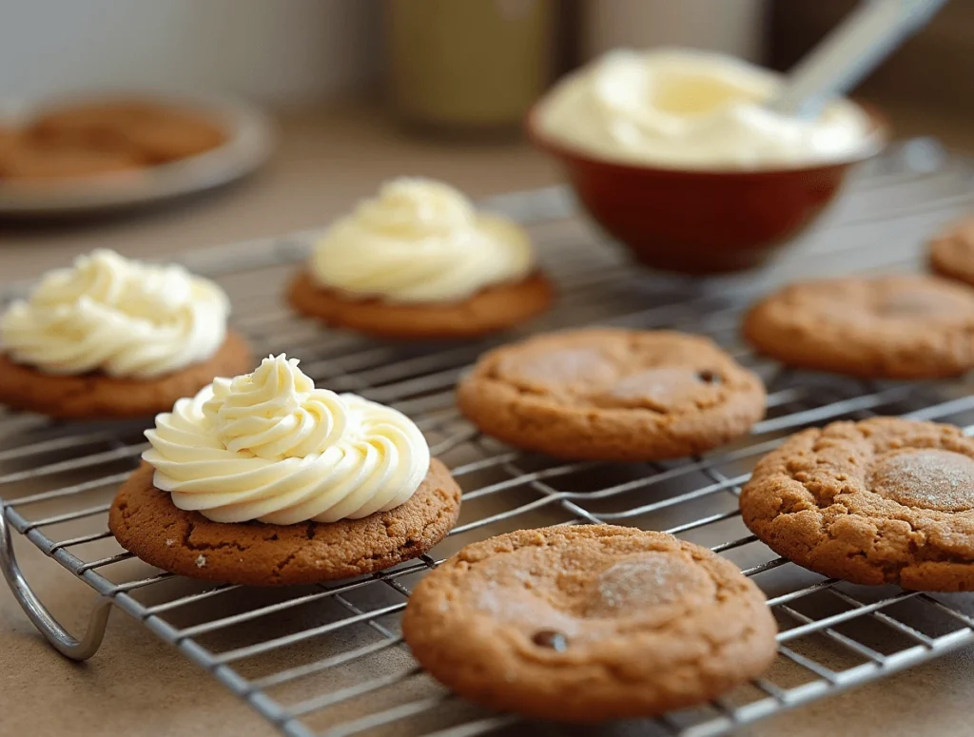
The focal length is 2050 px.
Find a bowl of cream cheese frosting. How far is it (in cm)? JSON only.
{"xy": [696, 155], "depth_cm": 59.7}
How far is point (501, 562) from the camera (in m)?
0.45
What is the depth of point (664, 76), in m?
0.64
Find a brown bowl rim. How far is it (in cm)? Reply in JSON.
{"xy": [623, 167], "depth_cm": 60.0}
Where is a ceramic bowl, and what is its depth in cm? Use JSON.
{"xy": [701, 203], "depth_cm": 59.9}
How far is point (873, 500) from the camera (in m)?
0.47
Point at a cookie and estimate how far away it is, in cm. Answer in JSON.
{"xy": [590, 624], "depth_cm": 42.6}
